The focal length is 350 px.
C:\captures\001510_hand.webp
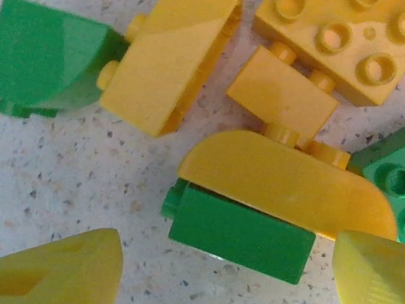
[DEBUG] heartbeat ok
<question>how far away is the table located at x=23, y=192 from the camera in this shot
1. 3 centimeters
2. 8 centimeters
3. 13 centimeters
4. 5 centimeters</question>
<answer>3</answer>
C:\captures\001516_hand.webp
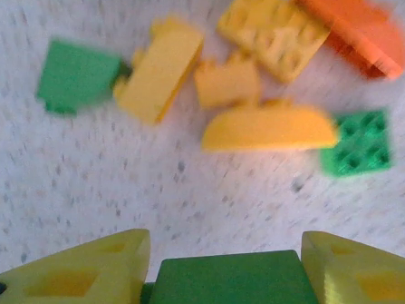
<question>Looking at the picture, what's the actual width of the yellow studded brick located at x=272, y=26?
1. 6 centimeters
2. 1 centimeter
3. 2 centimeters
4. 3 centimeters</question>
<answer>4</answer>
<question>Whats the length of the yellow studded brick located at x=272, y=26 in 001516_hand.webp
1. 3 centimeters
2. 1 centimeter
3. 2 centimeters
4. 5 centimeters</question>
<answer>4</answer>
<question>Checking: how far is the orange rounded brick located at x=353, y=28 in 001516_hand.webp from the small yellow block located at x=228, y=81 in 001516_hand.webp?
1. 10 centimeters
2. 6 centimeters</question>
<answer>2</answer>
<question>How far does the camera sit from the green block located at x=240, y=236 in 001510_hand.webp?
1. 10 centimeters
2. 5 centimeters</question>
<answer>1</answer>
